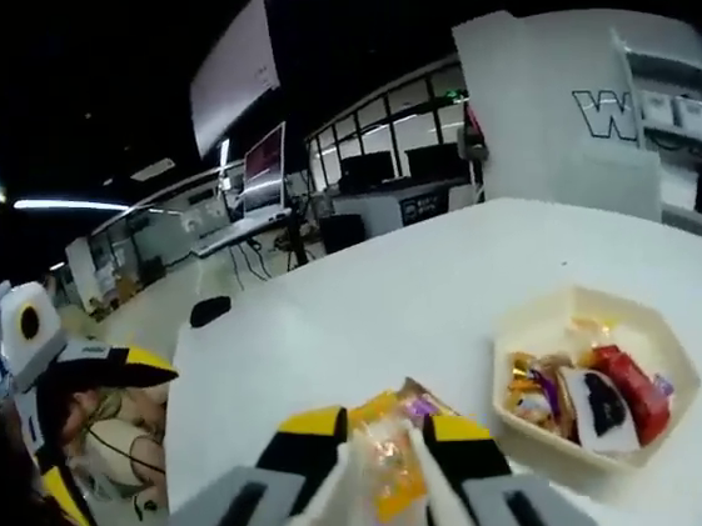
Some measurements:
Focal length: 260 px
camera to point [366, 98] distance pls Roughly 3.712 m.
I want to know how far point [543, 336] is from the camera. It's roughly 0.196 m from the lens.
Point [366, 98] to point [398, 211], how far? I get 2.824 m.
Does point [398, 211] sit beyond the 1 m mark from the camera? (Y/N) Y.
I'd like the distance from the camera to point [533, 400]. Point [533, 400] sits about 0.133 m away.
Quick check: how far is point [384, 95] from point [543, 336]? Around 4.425 m.
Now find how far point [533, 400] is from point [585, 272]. 0.294 m
